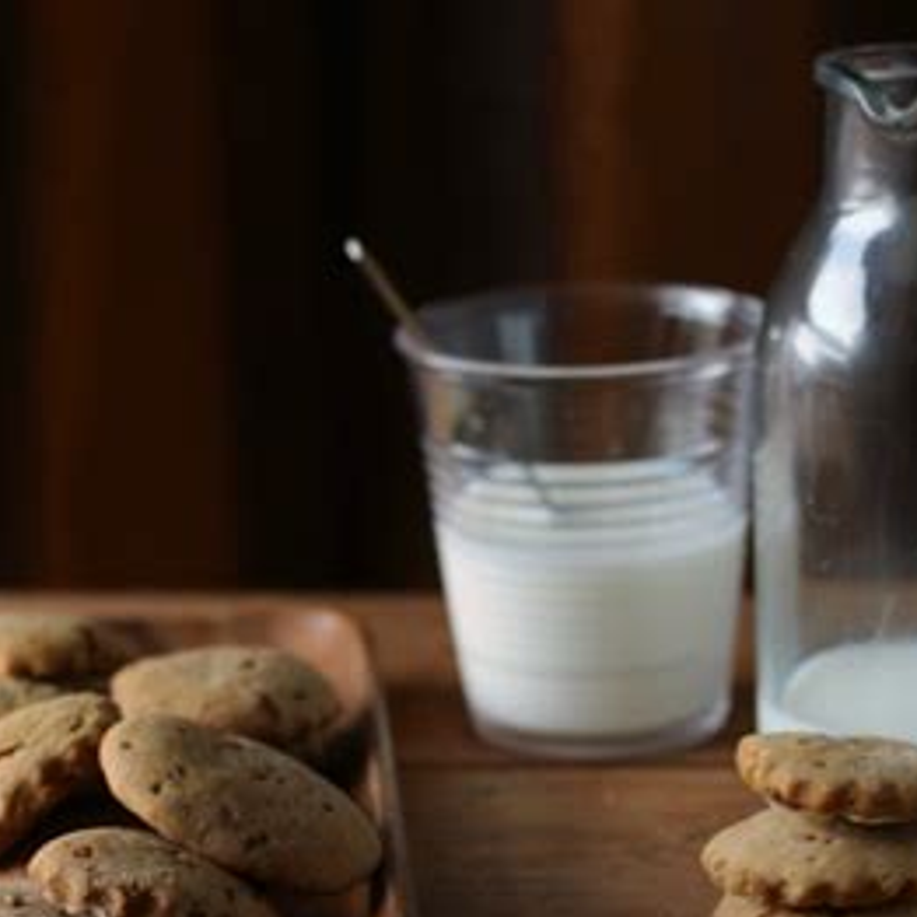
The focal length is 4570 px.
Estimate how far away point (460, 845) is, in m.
1.073
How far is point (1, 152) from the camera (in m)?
1.463
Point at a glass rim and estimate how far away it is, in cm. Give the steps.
Pixel: (586, 369)
Endpoints: (393, 341), (761, 323)
Apparent size = √((761 - 393)² + (341 - 323)²) = 368 px
True size ≈ 9.1 cm
Distance = focal length × true size / apparent size = 4570 × 9.1 / 368 = 113.0 cm
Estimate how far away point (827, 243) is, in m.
1.080
